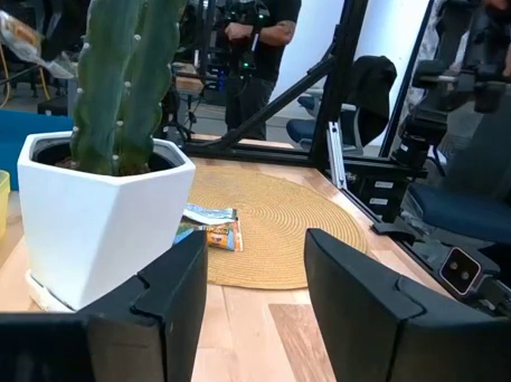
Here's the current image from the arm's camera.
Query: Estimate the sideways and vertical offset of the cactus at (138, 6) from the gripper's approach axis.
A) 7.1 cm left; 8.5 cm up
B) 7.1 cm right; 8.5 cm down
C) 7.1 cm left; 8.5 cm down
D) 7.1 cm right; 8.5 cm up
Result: A)
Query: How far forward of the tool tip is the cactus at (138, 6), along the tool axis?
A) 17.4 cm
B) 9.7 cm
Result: A)
